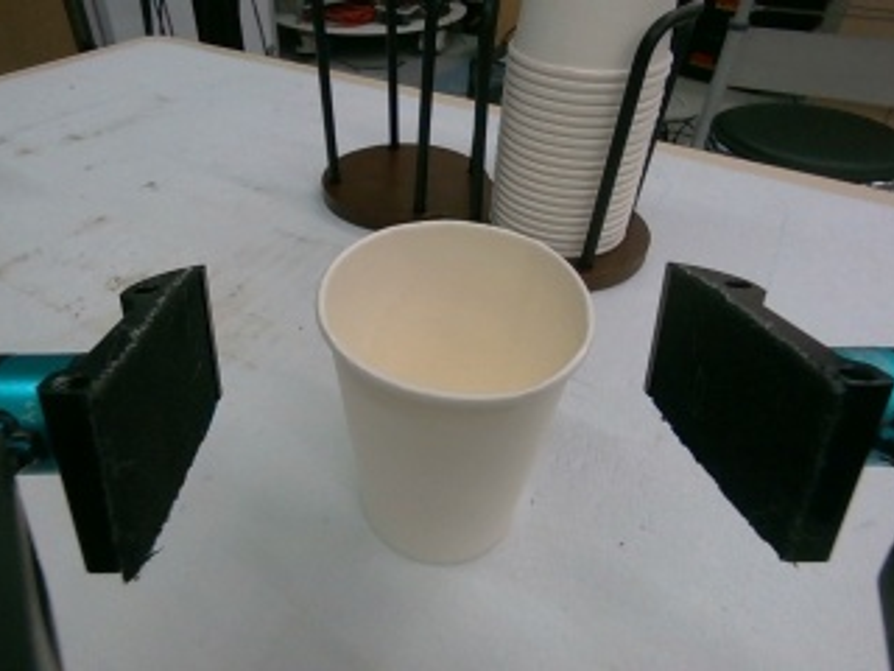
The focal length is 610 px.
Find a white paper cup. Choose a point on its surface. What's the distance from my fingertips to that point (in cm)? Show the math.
Where the fingertips would meet: at (432, 370), depth ~ 11.2 cm
White paper cup: at (456, 320), depth ~ 19.8 cm
Ahead = object depth - fingertip depth = 19.8 - 11.2 = 8.6 cm
Right of the fingertips ~ 1.5 cm
Down from the fingertips ~ -1.1 cm
Total distance = sqrt(ahead**2 + right**2 + down**2) = sqrt(8.6**2 + 1.5**2 + (-1.1)**2) = 8.8 cm
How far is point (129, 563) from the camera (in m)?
0.077
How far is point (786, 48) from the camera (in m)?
1.595
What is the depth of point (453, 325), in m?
0.199
